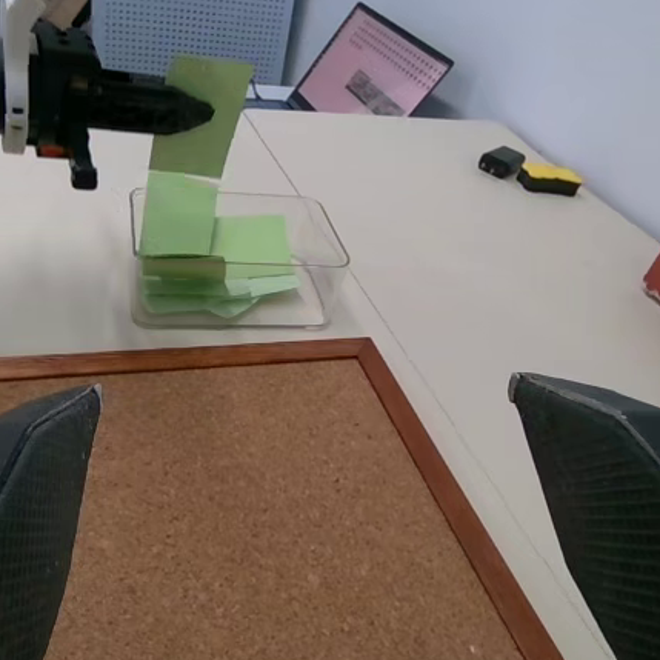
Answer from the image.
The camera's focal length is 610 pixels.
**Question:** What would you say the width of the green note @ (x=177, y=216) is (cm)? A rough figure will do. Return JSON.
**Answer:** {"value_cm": 5}

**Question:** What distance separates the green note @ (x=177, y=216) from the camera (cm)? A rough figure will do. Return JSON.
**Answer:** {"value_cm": 42}

